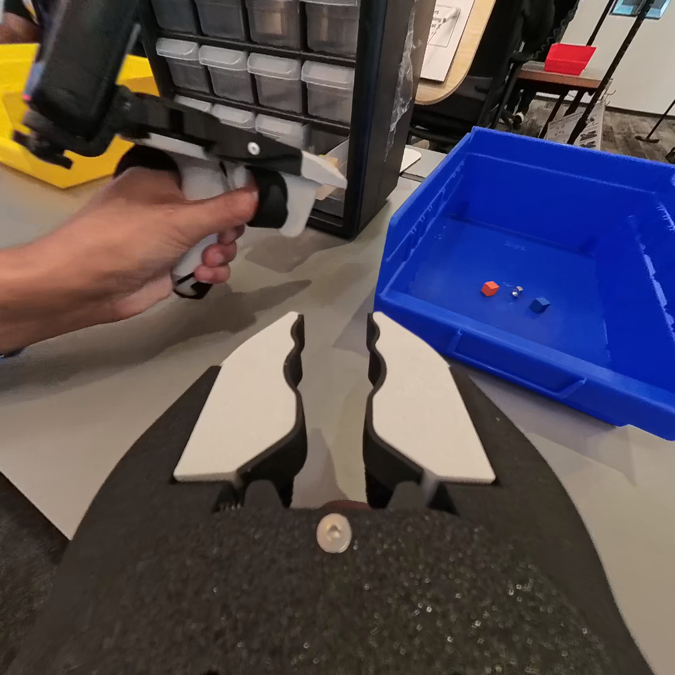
which of the red bin seen at 569,57 and the point at 554,462 does the camera see from farther away
Answer: The red bin seen at 569,57.
which of the counter seen at 109,420 and the point at 278,432 does the camera see from farther away
Answer: The counter seen at 109,420.
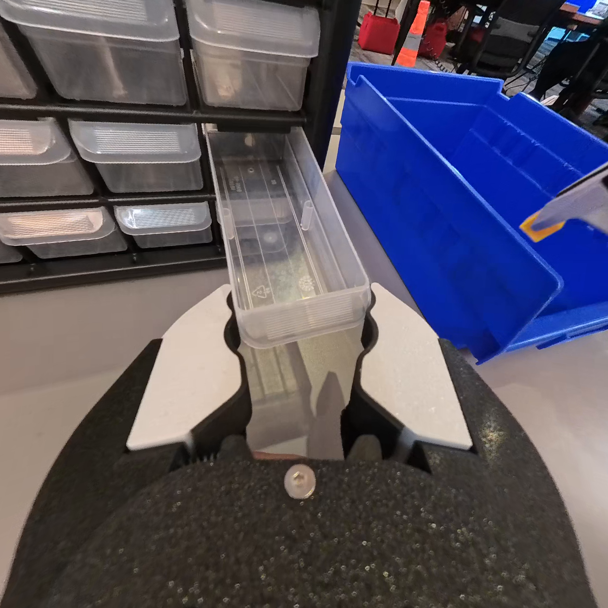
which of the point at 471,27 and the point at 203,267 does the camera see from farther away
Answer: The point at 471,27.
which of the point at 587,342 and the point at 269,265 does the camera see from farther away
Answer: The point at 587,342.
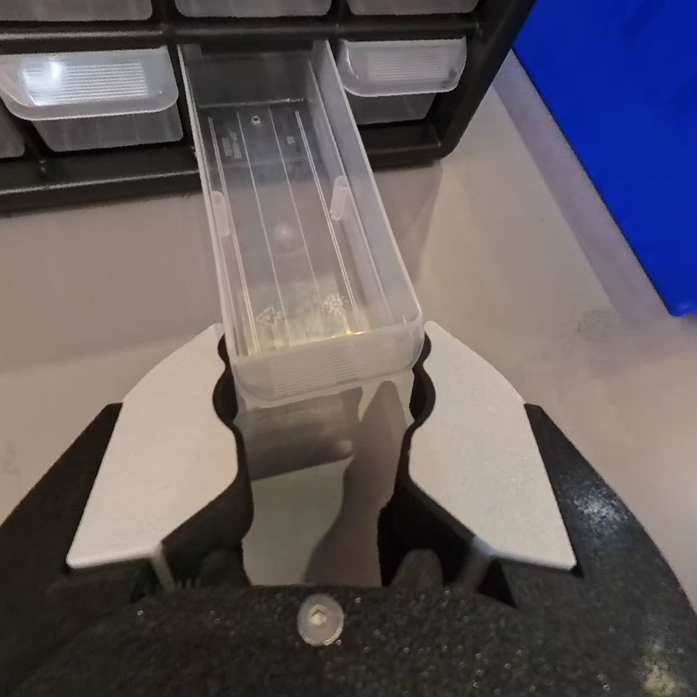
which of the blue bin seen at 668,96 and the point at 333,13 does the camera see from farther away
Answer: The blue bin seen at 668,96.
which of the pale grey table seen at 18,317 and the point at 543,510 does the camera see from farther away
Answer: The pale grey table seen at 18,317.
